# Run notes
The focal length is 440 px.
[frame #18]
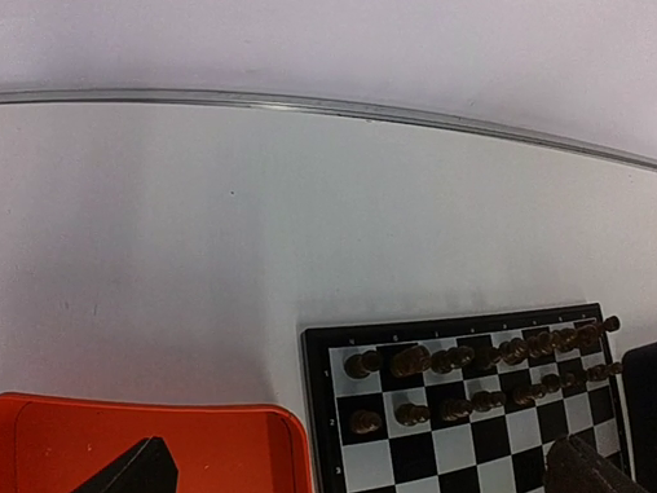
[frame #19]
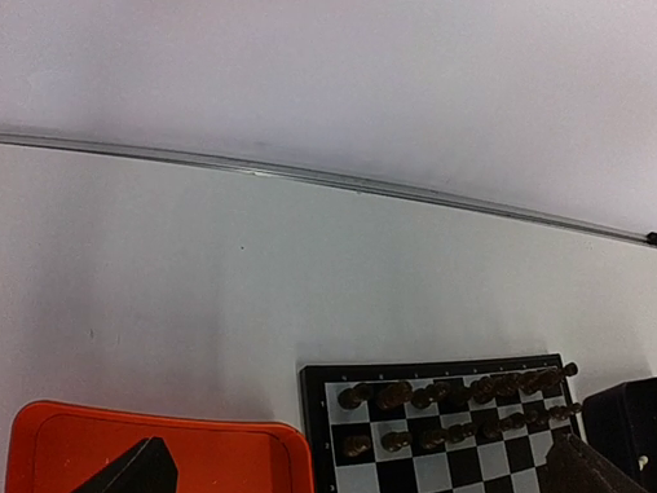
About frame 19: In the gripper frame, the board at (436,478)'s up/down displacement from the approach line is 212 mm down.
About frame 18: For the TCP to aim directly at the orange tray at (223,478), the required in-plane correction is 85 mm to the left and 146 mm down.
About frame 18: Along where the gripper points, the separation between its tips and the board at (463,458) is 125 mm.
